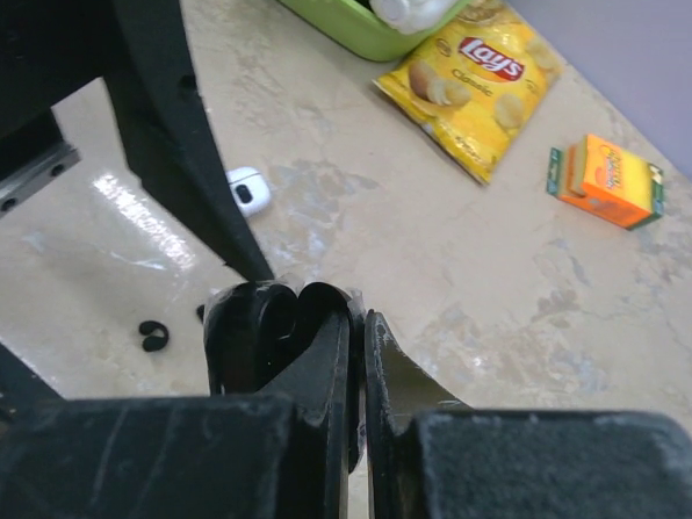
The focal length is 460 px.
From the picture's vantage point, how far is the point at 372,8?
0.435 m

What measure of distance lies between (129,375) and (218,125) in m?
0.247

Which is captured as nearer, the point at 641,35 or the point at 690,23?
the point at 690,23

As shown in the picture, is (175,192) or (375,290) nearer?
(175,192)

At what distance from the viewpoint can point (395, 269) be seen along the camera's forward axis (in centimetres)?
46.6

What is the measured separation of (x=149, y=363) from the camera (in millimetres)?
382

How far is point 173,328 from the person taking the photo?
395 mm

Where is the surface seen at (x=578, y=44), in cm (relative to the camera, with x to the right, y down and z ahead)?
(31.7, -29.2, 60.8)

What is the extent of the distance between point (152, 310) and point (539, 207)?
436 mm

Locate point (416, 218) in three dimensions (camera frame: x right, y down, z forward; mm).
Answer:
(76, -44, 490)

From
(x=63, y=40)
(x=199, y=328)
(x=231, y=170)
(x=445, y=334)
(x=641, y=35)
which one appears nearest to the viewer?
(x=63, y=40)

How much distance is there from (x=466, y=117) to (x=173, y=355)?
389mm

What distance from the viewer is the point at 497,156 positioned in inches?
20.40

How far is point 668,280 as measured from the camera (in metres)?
0.565

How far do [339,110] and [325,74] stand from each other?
46 millimetres

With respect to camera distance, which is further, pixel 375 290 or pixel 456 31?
pixel 456 31

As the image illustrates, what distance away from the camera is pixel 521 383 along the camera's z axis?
1.537 feet

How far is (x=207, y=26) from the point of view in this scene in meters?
0.487

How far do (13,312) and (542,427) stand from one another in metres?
0.435

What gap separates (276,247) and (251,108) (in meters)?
0.151

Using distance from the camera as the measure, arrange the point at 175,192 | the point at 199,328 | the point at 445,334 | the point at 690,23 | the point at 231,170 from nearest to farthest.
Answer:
the point at 175,192 → the point at 199,328 → the point at 231,170 → the point at 445,334 → the point at 690,23

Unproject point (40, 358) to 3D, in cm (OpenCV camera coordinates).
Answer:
(-24.0, 7.8, 36.3)

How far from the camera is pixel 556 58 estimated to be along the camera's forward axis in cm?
61.2
